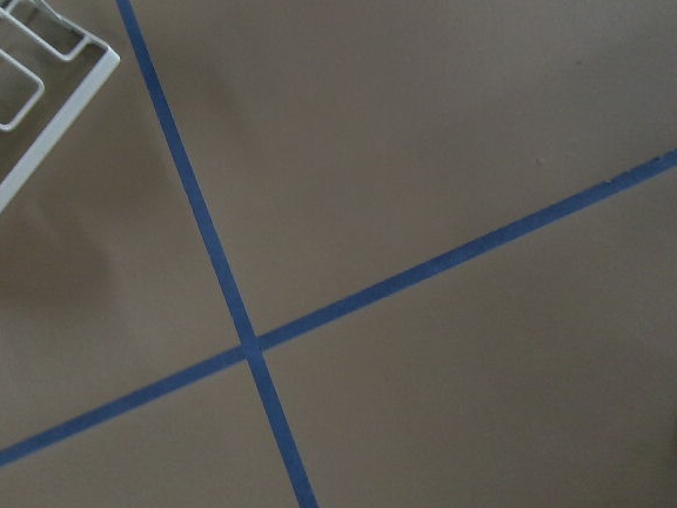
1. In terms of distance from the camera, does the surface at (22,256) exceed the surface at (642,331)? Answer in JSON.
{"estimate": true}
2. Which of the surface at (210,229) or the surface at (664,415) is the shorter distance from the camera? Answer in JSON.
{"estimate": "surface at (664,415)"}
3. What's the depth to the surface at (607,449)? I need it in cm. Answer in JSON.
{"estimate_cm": 28.9}
